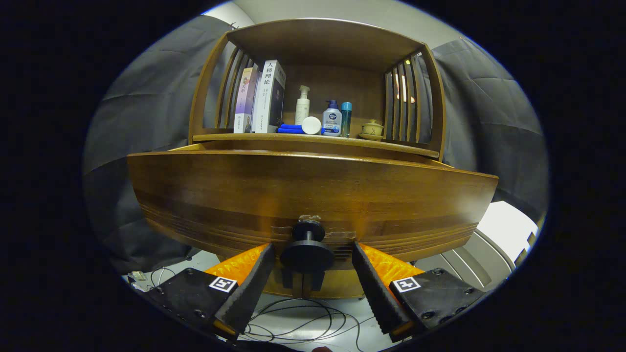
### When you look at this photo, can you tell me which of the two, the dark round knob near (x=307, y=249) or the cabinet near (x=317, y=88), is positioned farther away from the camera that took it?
cabinet

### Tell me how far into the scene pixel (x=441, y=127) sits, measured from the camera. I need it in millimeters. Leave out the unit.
232

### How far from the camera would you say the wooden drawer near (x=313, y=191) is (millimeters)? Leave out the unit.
120

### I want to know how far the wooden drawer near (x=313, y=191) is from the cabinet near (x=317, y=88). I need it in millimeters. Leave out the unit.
597

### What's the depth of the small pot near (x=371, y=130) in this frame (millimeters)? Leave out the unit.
477

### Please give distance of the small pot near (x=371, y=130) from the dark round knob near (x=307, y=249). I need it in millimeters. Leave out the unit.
486

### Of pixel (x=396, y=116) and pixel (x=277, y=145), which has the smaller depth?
pixel (x=277, y=145)

